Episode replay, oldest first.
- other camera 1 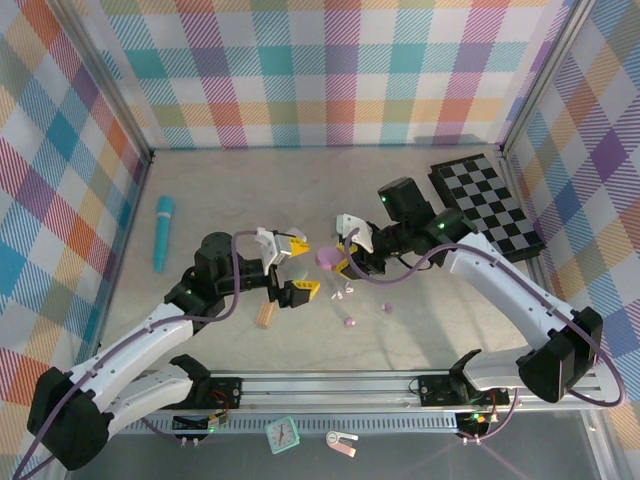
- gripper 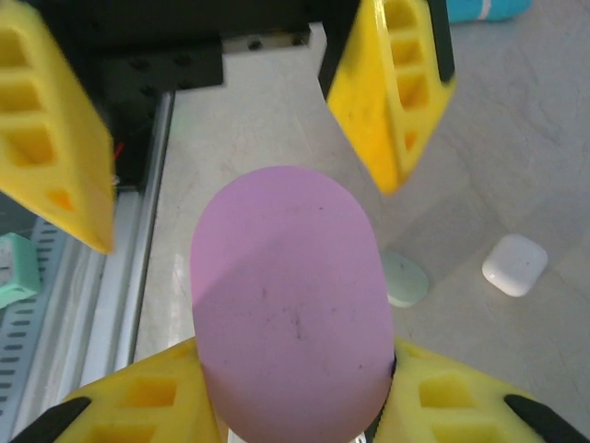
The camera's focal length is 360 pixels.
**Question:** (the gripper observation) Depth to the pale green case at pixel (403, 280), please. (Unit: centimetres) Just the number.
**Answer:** 32.7

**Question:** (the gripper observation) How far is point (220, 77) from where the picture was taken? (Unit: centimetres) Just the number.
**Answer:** 15.0

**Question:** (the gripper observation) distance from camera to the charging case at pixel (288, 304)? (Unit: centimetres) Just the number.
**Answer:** 7.1

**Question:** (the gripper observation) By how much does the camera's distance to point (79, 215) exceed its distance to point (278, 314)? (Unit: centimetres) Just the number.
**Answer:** 2.2

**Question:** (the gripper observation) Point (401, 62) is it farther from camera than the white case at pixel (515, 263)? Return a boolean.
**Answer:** False

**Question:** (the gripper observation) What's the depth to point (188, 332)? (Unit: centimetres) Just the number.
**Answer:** 33.9

